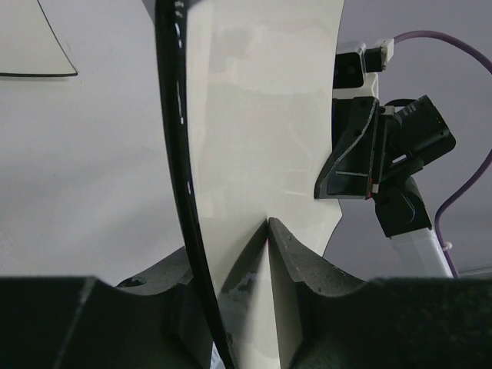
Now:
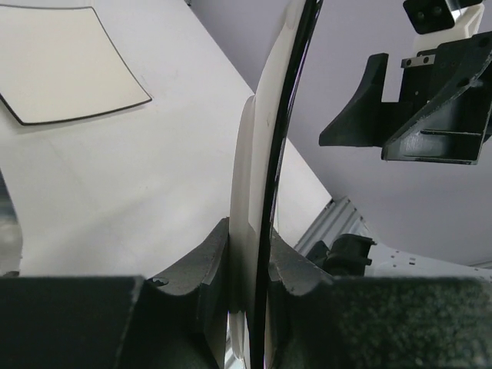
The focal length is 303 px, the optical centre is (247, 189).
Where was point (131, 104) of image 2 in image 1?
[51, 74]
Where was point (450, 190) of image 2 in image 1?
[352, 219]
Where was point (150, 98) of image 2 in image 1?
[75, 71]
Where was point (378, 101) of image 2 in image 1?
moved
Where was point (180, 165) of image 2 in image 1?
[100, 155]
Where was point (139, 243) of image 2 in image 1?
[37, 240]
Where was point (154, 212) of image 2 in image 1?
[62, 205]
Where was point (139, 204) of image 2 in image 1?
[44, 193]
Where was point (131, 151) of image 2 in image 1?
[41, 128]
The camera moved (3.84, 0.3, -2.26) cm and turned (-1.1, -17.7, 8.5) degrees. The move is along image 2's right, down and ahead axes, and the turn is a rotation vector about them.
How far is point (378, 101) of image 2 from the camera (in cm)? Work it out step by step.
Match in image 1: it moved, so can't triangulate
Estimated depth ≈ 32.2 cm
